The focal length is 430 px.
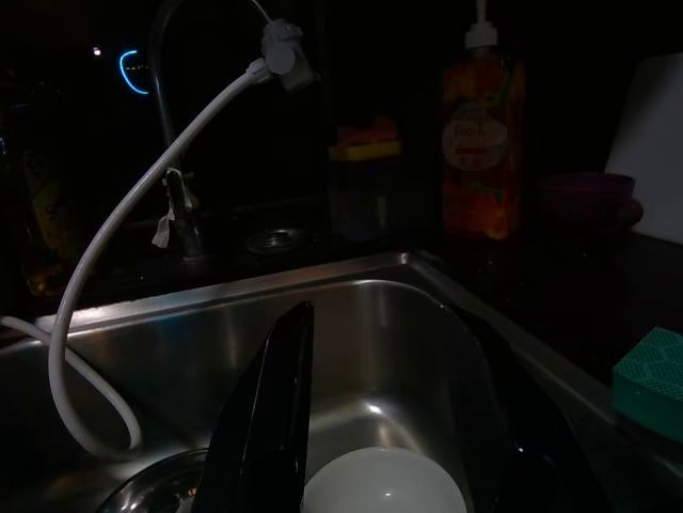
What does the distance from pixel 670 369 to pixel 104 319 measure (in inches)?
18.61

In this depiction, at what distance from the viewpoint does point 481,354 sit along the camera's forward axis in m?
0.083

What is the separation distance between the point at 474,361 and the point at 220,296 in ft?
1.348

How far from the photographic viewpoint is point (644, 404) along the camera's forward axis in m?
0.211

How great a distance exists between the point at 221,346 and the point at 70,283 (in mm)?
167

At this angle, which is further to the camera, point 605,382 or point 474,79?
point 474,79

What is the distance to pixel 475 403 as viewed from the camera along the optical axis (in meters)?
0.082

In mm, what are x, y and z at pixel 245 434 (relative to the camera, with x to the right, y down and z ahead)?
(-15, 29, 67)

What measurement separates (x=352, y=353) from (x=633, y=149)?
389 mm

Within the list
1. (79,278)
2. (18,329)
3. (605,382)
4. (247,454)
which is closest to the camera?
(247,454)

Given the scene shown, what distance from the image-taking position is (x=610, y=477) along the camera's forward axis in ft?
0.758

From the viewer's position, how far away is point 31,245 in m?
0.440

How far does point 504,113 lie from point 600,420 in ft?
0.985

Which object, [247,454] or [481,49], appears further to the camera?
[481,49]

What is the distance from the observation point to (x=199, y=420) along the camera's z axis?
46.3 cm

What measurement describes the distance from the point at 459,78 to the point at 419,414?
1.167 ft

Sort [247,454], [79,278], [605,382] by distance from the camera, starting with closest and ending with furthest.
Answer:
1. [247,454]
2. [605,382]
3. [79,278]

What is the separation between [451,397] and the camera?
0.316 ft

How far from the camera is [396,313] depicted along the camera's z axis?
47.0 cm

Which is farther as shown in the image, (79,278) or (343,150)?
(343,150)

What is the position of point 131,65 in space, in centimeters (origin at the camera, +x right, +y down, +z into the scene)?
(-23.9, -21.4, 49.0)

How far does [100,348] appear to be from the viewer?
43.6 centimetres

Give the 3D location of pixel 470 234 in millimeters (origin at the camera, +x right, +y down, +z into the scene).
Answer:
(150, -19, 487)
